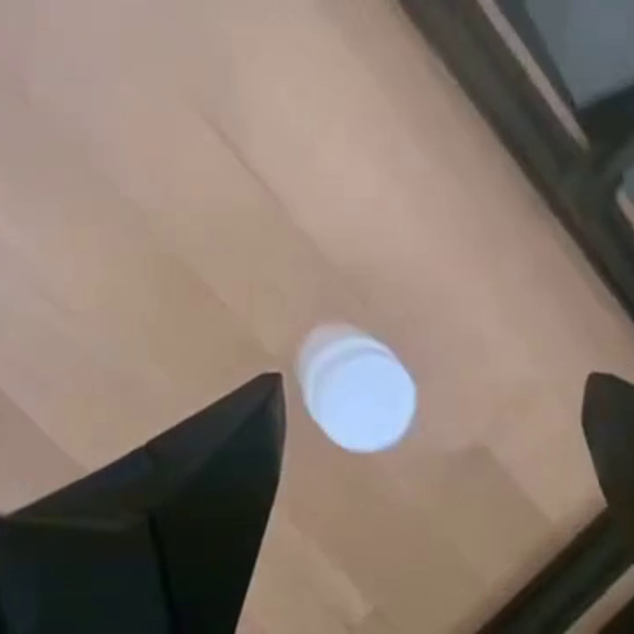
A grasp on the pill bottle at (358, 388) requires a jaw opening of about 3.9 centimetres.
